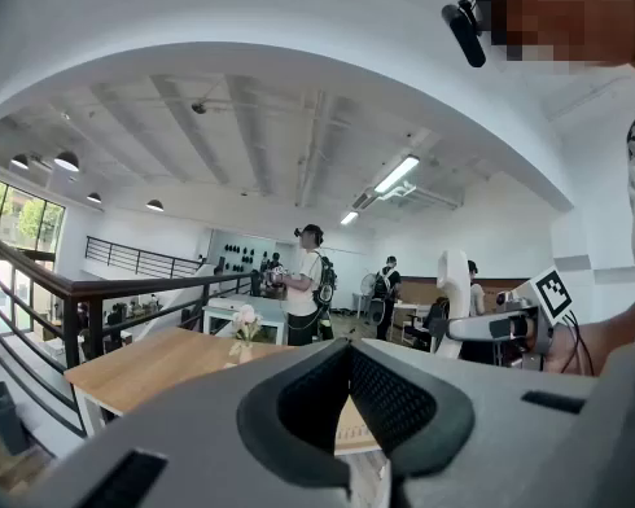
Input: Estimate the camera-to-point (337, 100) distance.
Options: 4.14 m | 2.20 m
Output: 2.20 m
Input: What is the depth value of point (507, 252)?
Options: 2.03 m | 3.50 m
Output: 2.03 m
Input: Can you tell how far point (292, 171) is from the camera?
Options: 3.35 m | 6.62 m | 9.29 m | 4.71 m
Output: 4.71 m
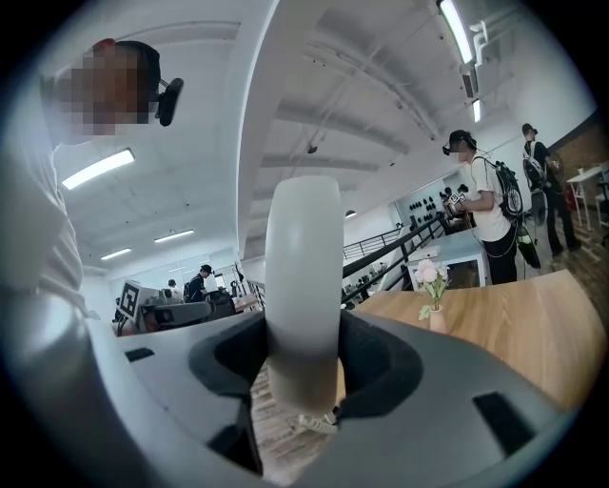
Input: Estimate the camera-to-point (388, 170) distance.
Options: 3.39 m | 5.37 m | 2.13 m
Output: 5.37 m
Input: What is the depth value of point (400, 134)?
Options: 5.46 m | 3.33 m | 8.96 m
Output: 3.33 m
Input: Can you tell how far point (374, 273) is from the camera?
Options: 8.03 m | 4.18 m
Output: 8.03 m
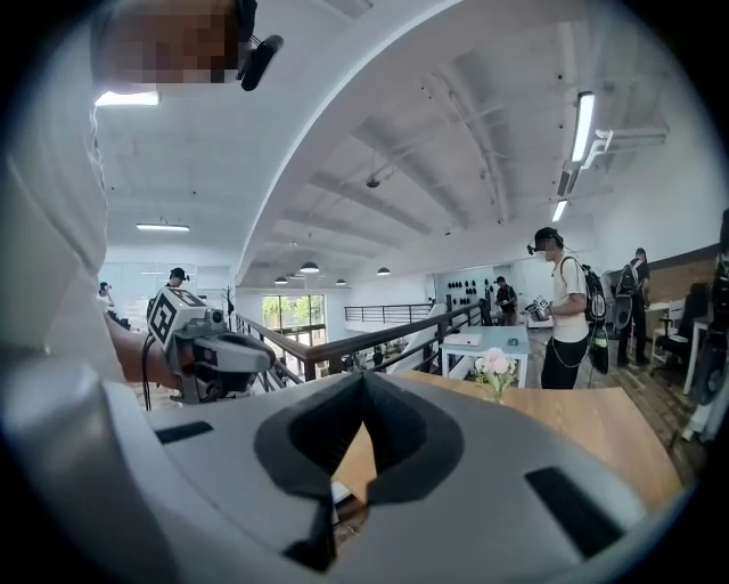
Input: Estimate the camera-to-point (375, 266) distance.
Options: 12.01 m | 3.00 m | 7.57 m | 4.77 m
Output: 7.57 m
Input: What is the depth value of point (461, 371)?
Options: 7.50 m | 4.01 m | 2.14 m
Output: 2.14 m
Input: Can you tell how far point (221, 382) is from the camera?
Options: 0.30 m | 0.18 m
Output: 0.18 m
